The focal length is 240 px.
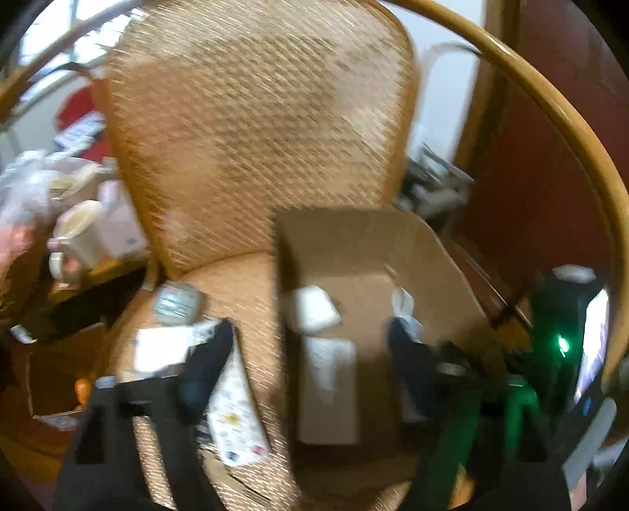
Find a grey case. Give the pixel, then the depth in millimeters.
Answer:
(177, 302), 249 millimeters

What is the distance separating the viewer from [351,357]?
8.86 inches

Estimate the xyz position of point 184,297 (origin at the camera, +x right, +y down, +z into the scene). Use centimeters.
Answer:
(-14.9, 4.8, 25.6)

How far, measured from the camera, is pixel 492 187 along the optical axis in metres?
0.770

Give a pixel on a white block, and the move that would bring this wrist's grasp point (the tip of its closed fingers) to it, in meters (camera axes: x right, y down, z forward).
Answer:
(161, 350), offset (-0.152, 0.060, 0.070)

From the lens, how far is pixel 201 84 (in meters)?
0.195

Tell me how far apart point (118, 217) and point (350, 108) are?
1.181 feet

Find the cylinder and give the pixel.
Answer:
(405, 310)

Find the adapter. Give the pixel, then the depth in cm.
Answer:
(313, 310), 25.0 cm

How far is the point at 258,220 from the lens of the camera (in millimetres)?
319

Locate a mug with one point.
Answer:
(75, 239)

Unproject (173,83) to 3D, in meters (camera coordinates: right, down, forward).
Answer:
(-0.150, -0.190, 0.182)

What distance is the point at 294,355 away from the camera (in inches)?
8.66

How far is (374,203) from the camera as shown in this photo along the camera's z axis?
0.312m

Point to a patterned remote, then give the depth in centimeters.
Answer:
(236, 417), 17.5 centimeters

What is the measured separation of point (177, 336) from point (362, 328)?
0.677ft

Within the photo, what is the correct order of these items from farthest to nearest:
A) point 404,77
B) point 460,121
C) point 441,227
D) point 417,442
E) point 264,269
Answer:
point 441,227, point 460,121, point 264,269, point 404,77, point 417,442

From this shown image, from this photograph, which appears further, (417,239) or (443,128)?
(443,128)

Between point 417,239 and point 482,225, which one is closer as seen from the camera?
point 417,239

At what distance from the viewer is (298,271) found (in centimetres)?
29.8

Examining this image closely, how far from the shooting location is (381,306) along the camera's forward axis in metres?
0.289

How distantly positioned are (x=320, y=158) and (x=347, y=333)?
210mm

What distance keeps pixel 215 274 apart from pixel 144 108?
0.242 m
